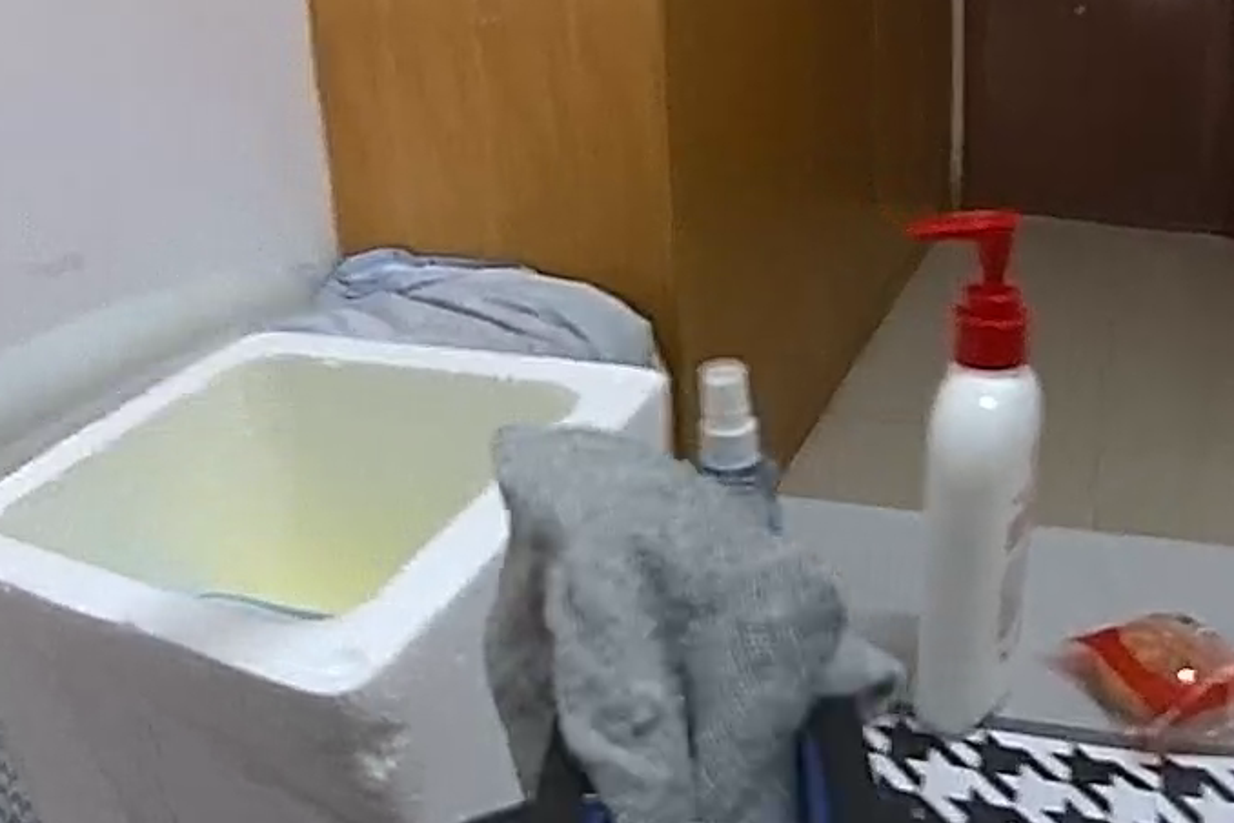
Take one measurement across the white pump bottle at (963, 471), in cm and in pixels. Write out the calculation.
Actual span: about 4.2 cm
Edge pixels: (923, 471), (1038, 471)
Apparent span = 1038 - 923 = 115 px
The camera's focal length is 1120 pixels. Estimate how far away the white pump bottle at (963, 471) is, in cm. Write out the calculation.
Depth = focal length * actual span / apparent span = 1120 * 4.2 / 115 = 40.9 cm
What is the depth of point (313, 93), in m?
1.620
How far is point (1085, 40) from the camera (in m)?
3.462
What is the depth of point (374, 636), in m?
0.232
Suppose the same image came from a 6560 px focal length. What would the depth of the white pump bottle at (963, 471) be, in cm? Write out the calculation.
Depth = focal length * actual span / apparent span = 6560 * 4.2 / 115 = 239.6 cm
